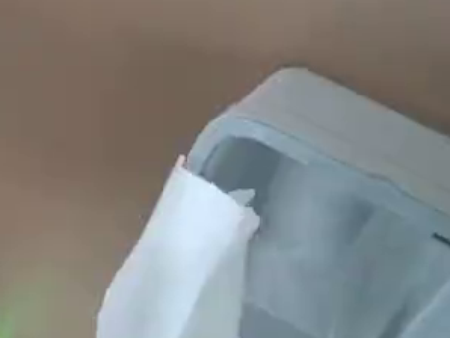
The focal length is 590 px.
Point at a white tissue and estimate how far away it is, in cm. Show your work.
Position in the image: (166, 337)
Endpoints: (102, 308), (237, 324)
Apparent span = sqrt((237 - 102)^2 + (324 - 308)^2) = 136 px
Physical span: about 3.7 cm
Distance = focal length * physical span / apparent span = 590 * 3.7 / 136 = 16.1 cm
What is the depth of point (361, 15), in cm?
30.3
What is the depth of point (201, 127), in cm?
37.2
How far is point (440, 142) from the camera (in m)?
0.29
